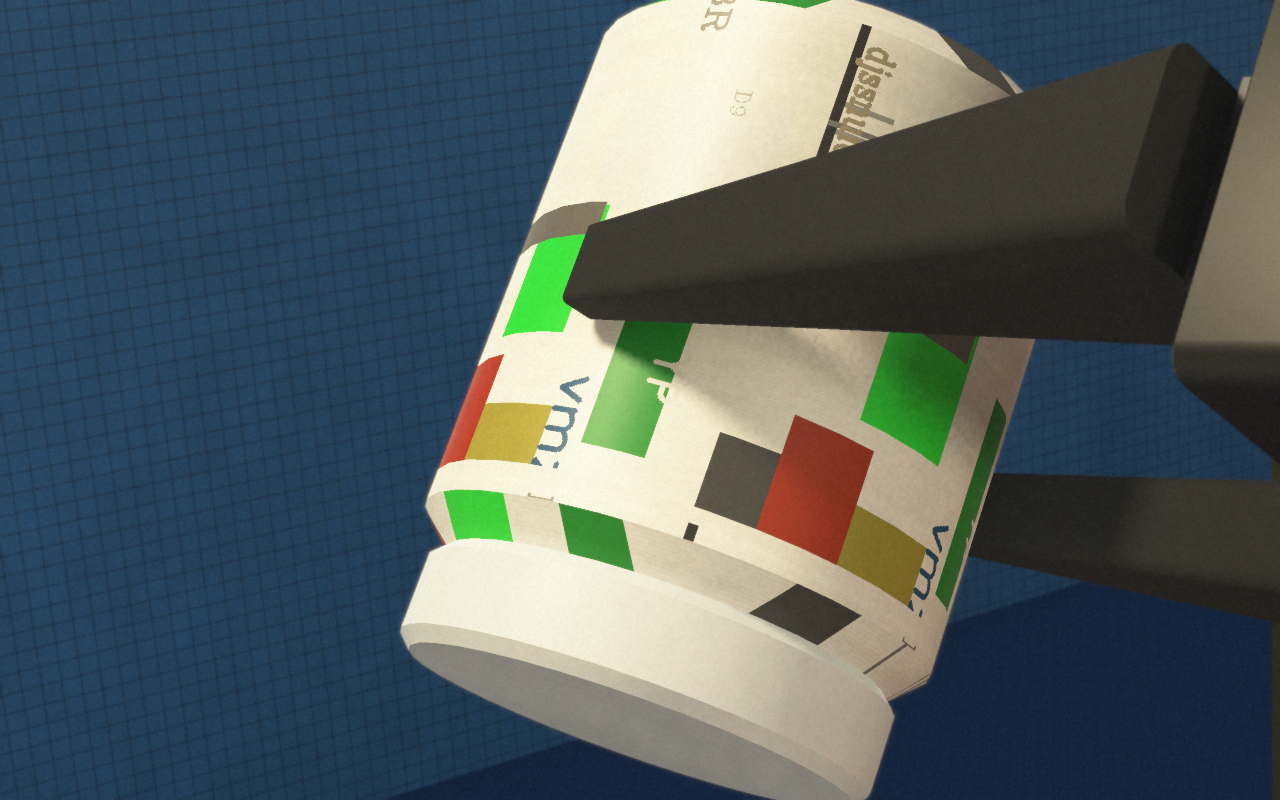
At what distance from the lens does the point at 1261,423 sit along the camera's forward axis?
0.194m

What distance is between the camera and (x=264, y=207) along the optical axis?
2.423 meters

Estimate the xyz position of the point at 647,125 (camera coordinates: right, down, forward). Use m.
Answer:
(0.001, -0.037, 0.302)

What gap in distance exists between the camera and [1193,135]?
0.203m

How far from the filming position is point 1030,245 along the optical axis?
20.9cm

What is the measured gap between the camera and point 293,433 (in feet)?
8.162

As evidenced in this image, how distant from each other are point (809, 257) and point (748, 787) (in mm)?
113

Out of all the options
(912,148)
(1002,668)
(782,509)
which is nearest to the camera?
(912,148)

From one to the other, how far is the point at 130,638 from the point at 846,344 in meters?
2.234

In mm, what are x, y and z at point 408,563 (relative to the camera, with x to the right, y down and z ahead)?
(-271, 191, 2594)

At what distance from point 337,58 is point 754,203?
7.347 feet

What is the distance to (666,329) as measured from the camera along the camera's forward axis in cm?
28.7

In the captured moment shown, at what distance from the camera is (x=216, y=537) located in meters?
2.460

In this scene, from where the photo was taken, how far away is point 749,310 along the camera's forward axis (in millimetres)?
261

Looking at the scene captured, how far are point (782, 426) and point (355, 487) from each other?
228.6 centimetres

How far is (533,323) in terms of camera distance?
300 mm

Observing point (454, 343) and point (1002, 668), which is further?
point (1002, 668)

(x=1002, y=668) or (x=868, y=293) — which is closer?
(x=868, y=293)

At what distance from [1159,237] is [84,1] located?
2206 millimetres

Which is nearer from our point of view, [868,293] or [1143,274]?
[1143,274]

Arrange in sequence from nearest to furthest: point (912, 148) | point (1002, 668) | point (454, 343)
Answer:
point (912, 148) → point (454, 343) → point (1002, 668)

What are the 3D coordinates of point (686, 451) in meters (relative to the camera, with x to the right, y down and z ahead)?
(0.006, 0.007, 0.281)
